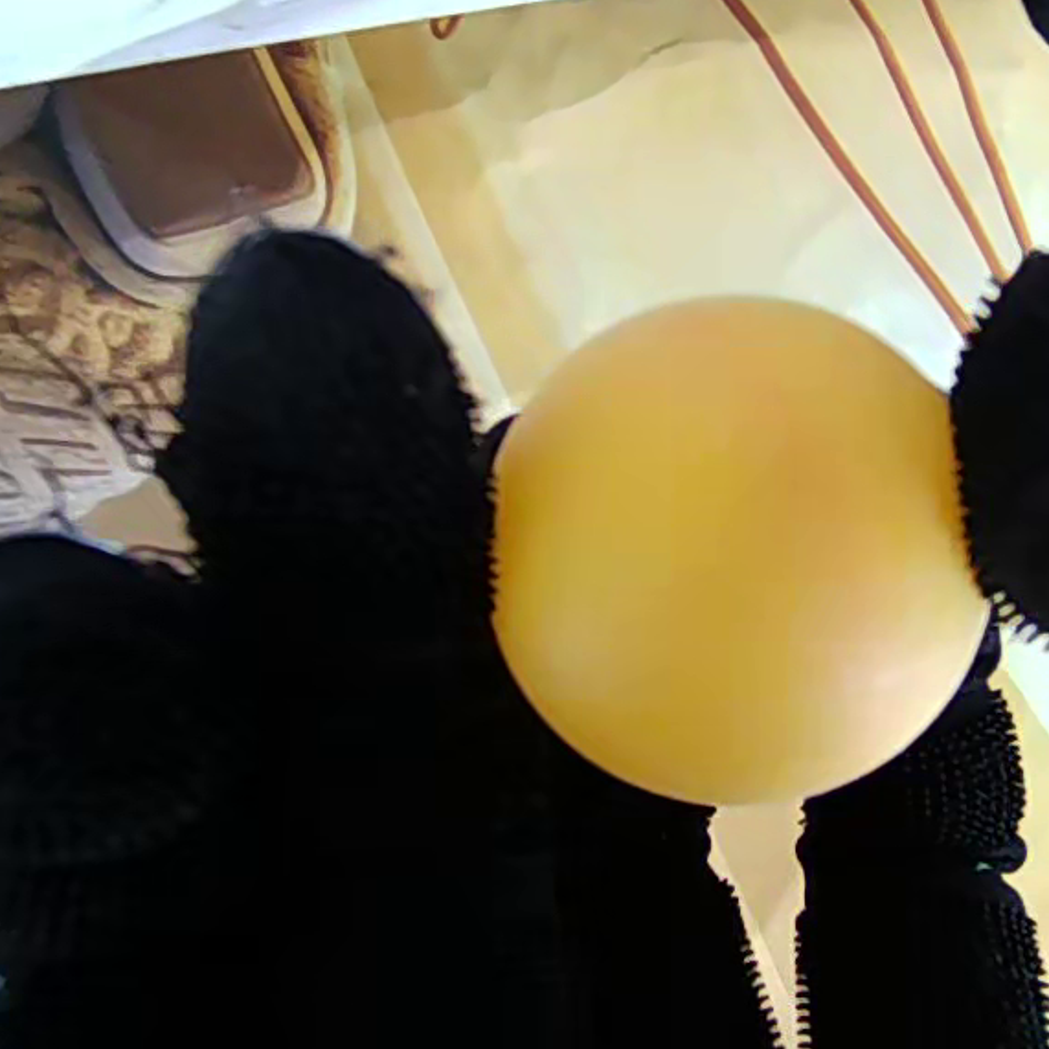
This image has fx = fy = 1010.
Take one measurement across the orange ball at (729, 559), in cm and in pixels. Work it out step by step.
Actual span ≈ 4.8 cm
Endpoints: (679, 306), (777, 799)
Apparent span = √((777 - 679)² + (799 - 306)²) = 503 px
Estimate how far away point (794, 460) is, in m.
0.089
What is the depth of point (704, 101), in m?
0.566
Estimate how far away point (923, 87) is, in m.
0.627
